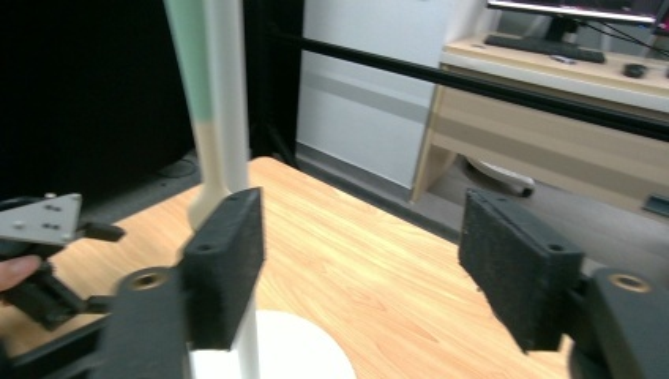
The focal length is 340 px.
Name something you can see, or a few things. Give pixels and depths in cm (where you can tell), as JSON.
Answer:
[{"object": "utensil", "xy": [191, 71]}, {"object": "pole", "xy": [229, 95], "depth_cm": 14.7}, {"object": "black frame bar", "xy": [474, 79], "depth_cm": 104.3}]

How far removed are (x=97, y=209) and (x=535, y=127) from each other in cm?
184.5

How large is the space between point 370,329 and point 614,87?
1107 mm

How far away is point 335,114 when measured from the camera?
176.9 centimetres

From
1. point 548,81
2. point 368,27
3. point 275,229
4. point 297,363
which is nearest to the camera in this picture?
point 297,363

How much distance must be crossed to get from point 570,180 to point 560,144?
145 mm

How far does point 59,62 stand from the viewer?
1.169 m

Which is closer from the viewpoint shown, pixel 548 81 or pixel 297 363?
pixel 297 363

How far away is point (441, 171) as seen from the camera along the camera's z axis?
189.6 cm

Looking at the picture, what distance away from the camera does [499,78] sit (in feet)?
3.998

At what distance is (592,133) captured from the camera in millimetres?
1158

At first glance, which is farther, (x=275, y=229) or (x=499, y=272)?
(x=275, y=229)

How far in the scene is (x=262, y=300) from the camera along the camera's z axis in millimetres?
442

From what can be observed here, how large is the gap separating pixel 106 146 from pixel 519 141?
5.457ft

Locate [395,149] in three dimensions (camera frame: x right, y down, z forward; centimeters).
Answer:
(29.3, -19.0, 163.9)

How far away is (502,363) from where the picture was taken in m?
0.396

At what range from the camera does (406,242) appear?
1.833ft

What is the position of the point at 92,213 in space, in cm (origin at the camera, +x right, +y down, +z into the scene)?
(-105.8, 10.9, 149.1)
